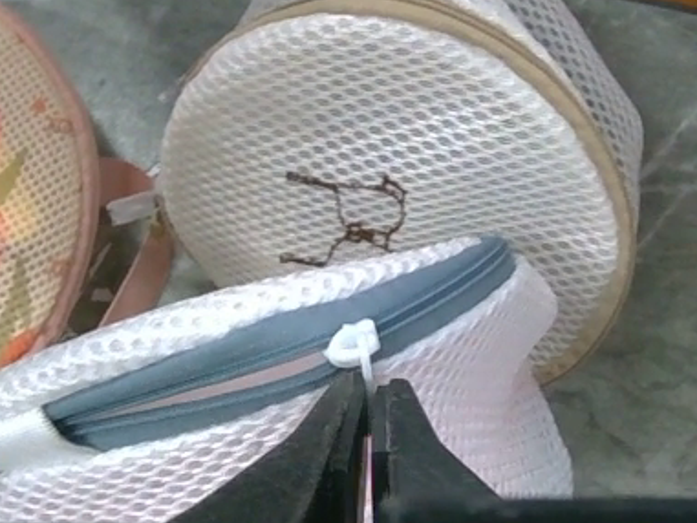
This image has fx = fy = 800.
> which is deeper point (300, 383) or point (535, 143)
Point (535, 143)
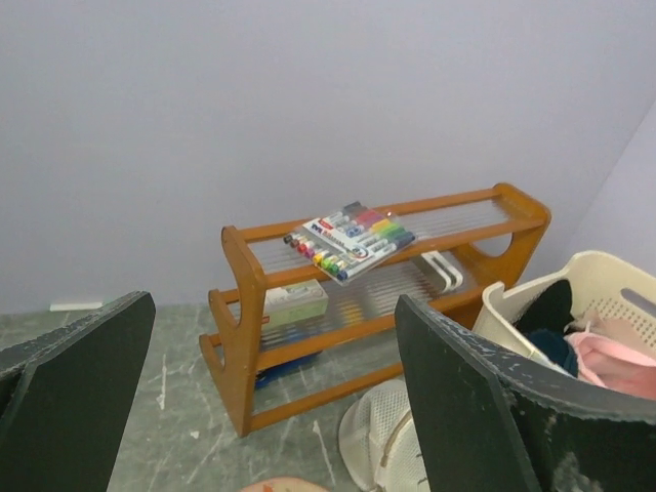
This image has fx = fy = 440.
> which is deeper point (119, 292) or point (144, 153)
Point (119, 292)
